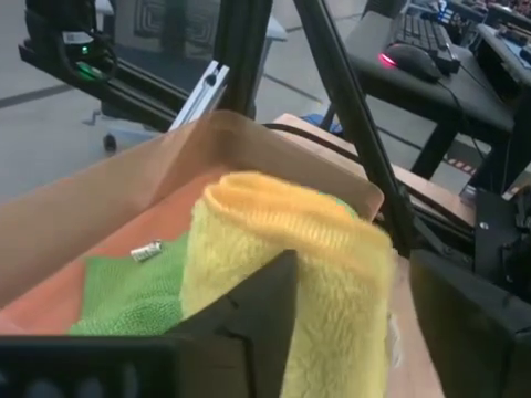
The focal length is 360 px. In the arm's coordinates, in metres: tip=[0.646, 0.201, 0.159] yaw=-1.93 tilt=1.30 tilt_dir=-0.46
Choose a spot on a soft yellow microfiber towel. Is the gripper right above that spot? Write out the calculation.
Soft yellow microfiber towel: at (263, 216)
Where the gripper would land: (351, 265)
Gap right in the picture ≈ -0.030 m
Gap up in the picture ≈ 0.013 m
Picture right, in the arm's axes = (cos(yaw), sin(yaw)) = (cos(-1.93), sin(-1.93)) = (-0.352, -0.936)
Picture up, in the arm's axes = (-sin(yaw), cos(yaw)) = (0.936, -0.352)
Move = gap right * picture right + gap up * picture up = -0.030 * (-0.352, -0.936) + 0.013 * (0.936, -0.352) = (0.023, 0.024) m
Goal = tip + move = (0.646, 0.201) + (0.023, 0.024) = (0.669, 0.225) m
Length of the move = sqrt(0.023^2 + 0.024^2) = 0.033 m
Lined up (within 0.02 m)? 0.033 >= 0.02, so no
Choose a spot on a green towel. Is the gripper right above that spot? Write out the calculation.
Green towel: at (125, 287)
Where the gripper would land: (351, 265)
Gap right in the picture ≈ -0.097 m
Gap up in the picture ≈ 0.083 m (measured in the arm's xy plane; from this camera angle, the point appears below the landing spot)
Picture right, in the arm's axes = (cos(yaw), sin(yaw)) = (cos(-1.93), sin(-1.93)) = (-0.352, -0.936)
Picture up, in the arm's axes = (-sin(yaw), cos(yaw)) = (0.936, -0.352)
Move = gap right * picture right + gap up * picture up = -0.097 * (-0.352, -0.936) + 0.083 * (0.936, -0.352) = (0.112, 0.062) m
Goal = tip + move = (0.646, 0.201) + (0.112, 0.062) = (0.758, 0.263) m
Length of the move = sqrt(0.112^2 + 0.062^2) = 0.128 m
Lined up (within 0.02 m)? 0.128 >= 0.02, so no
